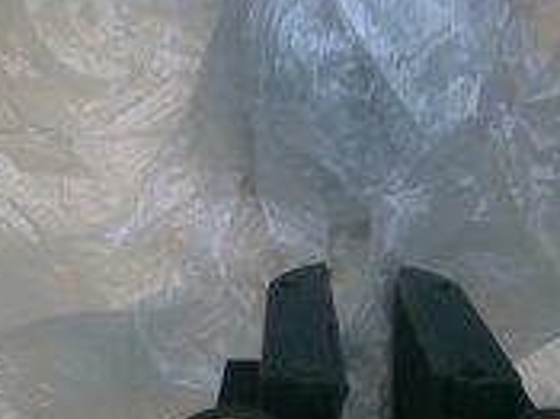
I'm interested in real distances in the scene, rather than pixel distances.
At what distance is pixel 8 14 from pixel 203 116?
0.222 ft

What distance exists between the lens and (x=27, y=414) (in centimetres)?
13.8

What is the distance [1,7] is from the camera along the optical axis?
8.20 inches

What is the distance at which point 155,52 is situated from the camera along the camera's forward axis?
0.668 feet

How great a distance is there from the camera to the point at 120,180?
186mm

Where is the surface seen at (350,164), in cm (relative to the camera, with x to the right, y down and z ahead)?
(1.8, -1.1, 17.7)

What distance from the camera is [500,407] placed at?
0.251ft

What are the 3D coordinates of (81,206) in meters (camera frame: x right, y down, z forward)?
(-0.051, 0.000, 0.181)

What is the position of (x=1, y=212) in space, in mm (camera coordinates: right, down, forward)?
(-70, 1, 178)

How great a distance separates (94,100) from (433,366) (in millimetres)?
144

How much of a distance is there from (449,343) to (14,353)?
0.344 feet

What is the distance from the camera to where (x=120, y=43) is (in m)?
0.206

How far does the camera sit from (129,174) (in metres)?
0.187

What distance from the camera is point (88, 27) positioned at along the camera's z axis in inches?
8.18

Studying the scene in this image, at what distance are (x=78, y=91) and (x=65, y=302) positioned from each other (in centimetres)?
6.5

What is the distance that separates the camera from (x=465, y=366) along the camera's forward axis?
8.0 cm

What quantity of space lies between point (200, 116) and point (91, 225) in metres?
0.041
